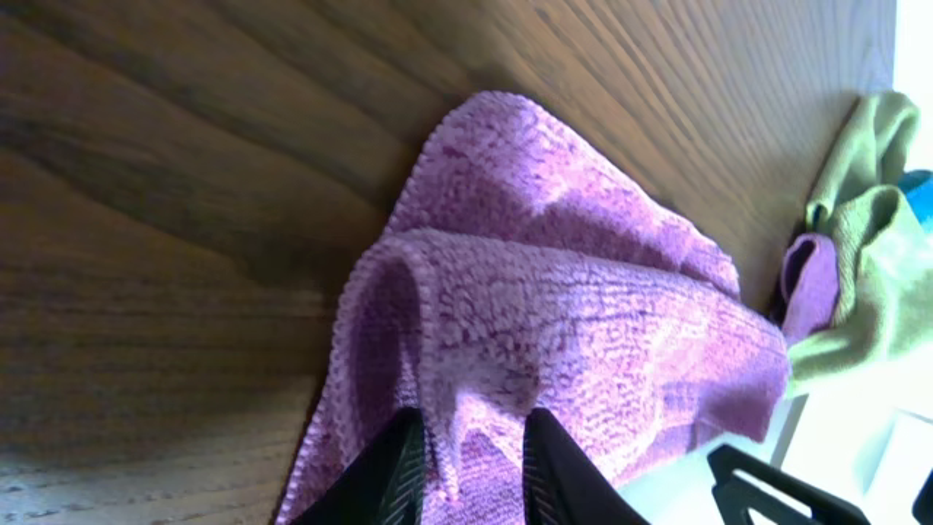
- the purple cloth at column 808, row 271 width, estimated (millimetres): 51
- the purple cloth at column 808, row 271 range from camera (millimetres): 392
